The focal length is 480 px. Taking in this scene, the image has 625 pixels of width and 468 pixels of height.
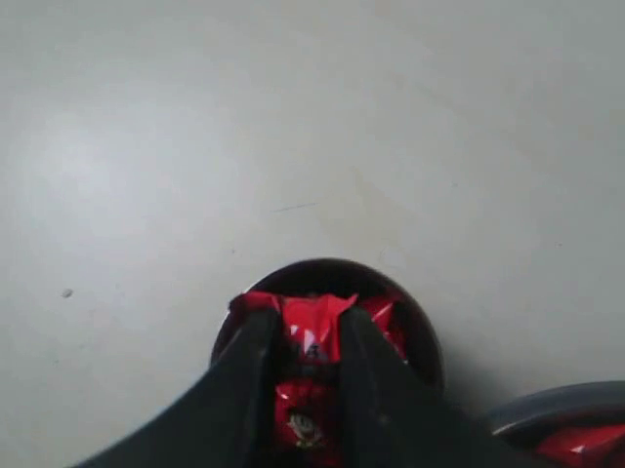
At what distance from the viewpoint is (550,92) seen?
242 millimetres

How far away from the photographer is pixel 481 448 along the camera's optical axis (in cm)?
6.3

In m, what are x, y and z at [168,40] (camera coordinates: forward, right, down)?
(0.272, -0.080, -0.097)

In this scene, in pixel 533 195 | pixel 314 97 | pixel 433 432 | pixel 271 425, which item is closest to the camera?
pixel 433 432

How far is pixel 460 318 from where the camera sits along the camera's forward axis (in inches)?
8.27

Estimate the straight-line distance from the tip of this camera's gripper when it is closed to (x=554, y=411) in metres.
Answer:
0.099

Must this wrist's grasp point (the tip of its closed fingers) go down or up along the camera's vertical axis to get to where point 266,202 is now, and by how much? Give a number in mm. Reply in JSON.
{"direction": "up", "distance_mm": 37}

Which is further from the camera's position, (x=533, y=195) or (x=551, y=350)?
(x=533, y=195)

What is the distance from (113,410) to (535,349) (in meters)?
0.181

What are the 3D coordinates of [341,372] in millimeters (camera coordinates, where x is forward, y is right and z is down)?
(103, 6, 34)

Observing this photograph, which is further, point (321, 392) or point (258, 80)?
point (258, 80)

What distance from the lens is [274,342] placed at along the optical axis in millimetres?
100

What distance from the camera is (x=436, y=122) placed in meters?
0.242

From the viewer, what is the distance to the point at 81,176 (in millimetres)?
248

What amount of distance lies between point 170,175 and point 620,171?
21.5cm

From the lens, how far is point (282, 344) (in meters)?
0.109

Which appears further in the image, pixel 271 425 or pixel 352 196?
pixel 352 196

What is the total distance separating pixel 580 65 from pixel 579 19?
0.029 m

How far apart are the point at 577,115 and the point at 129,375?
0.242m

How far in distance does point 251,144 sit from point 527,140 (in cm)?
13.6

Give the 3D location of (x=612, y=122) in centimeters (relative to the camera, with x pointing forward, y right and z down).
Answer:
(23.3, 14.5, -4.4)

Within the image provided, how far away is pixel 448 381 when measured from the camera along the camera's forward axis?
0.202 m

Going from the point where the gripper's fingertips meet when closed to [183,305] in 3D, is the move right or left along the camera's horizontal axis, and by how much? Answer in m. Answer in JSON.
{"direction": "left", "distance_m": 0.058}

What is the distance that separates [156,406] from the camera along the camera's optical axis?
0.683 feet

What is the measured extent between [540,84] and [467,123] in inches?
1.68

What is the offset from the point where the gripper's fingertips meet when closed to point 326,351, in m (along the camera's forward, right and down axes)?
(-0.013, 0.004, -0.001)

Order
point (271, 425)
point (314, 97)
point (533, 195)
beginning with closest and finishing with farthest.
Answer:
point (271, 425) → point (533, 195) → point (314, 97)
